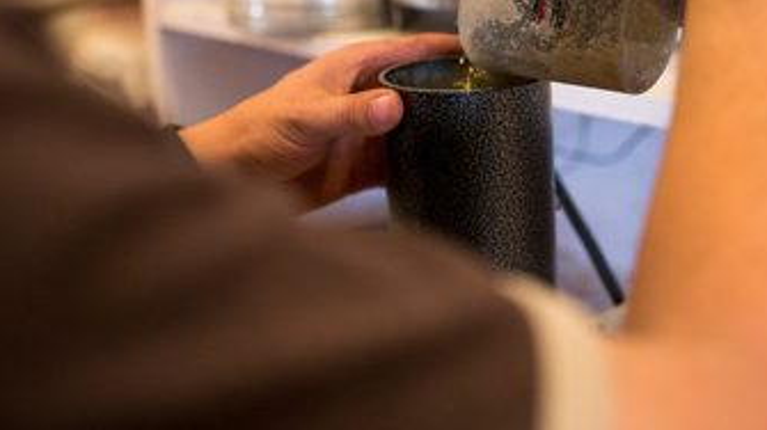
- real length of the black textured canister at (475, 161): 6.2 in
